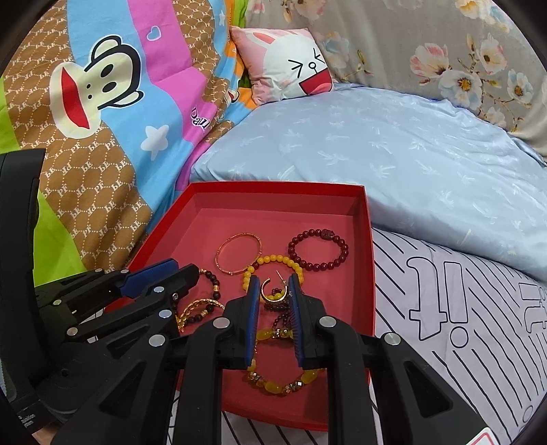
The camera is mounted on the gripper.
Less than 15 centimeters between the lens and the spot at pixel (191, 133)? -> No
